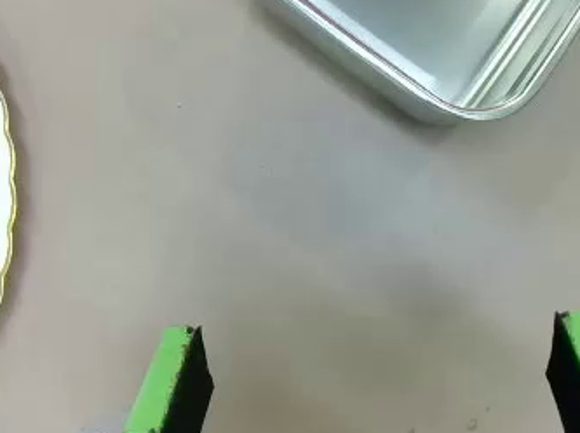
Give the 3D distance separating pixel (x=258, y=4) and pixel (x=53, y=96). I get 10 cm.
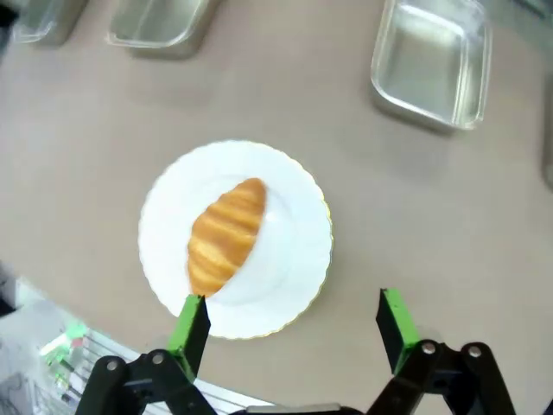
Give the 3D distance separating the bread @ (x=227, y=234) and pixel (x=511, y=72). I get 43 cm.
